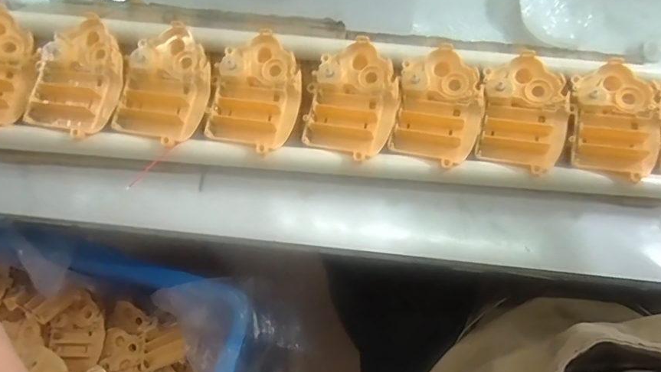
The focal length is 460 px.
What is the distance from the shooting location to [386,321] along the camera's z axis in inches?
20.10

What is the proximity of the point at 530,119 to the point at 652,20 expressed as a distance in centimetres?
19.4

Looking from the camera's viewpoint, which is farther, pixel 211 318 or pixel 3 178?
pixel 211 318

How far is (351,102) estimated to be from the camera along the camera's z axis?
38.5 centimetres

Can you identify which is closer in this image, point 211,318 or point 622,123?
point 622,123

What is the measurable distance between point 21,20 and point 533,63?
43.5cm

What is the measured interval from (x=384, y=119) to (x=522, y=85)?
4.97 inches

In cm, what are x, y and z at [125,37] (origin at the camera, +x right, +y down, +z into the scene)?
(-17.5, -12.6, 39.6)

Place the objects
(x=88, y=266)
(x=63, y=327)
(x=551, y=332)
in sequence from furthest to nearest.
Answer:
(x=63, y=327)
(x=88, y=266)
(x=551, y=332)

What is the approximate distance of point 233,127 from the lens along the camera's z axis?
37.2 centimetres

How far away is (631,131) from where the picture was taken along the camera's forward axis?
1.270ft

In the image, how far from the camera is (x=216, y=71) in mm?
383

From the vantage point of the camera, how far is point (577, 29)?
17.63 inches

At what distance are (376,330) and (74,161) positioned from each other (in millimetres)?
351

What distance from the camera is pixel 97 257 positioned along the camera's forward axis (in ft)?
1.459

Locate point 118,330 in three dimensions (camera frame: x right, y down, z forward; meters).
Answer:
(-0.278, 0.189, 0.586)

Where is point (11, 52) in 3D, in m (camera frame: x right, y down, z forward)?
(-0.265, -0.110, 0.383)

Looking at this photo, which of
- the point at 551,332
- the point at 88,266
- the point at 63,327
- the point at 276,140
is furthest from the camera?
the point at 63,327

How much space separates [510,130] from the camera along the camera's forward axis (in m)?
0.383

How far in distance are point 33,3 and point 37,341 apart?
15.67 inches

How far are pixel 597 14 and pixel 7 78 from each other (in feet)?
1.755

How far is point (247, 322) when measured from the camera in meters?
0.426
